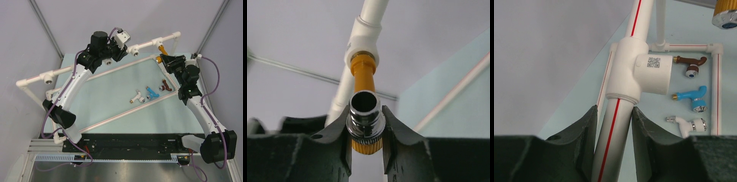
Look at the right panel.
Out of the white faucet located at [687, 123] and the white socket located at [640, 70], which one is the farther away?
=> The white faucet, it's more distant.
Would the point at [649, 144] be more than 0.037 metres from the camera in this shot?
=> Yes
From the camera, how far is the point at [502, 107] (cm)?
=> That's 44.1 centimetres.
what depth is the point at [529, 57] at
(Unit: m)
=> 0.430 metres or so.
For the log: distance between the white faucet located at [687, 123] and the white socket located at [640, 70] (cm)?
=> ~37.6 centimetres
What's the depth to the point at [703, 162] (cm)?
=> I'd say 3.3 centimetres.
